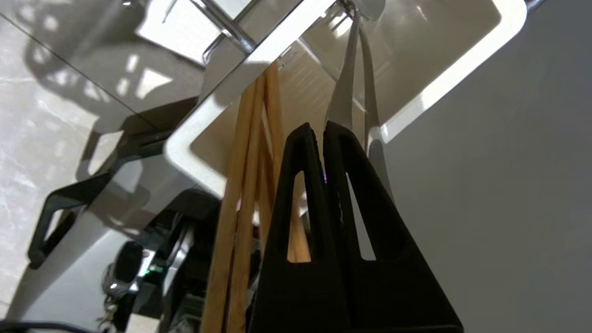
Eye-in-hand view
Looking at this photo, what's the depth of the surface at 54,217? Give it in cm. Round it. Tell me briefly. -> In this image, the depth of the surface at 54,217 is roughly 60 cm.
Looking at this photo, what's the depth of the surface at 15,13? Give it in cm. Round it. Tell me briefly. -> In this image, the depth of the surface at 15,13 is roughly 66 cm.
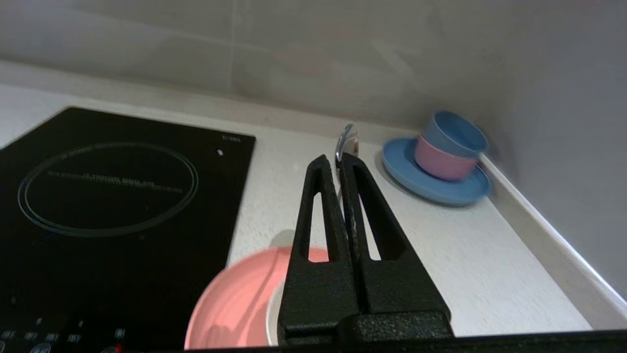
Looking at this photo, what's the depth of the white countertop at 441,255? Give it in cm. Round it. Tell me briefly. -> In this image, the depth of the white countertop at 441,255 is roughly 42 cm.
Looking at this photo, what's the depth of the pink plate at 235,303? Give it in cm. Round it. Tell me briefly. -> In this image, the depth of the pink plate at 235,303 is roughly 29 cm.
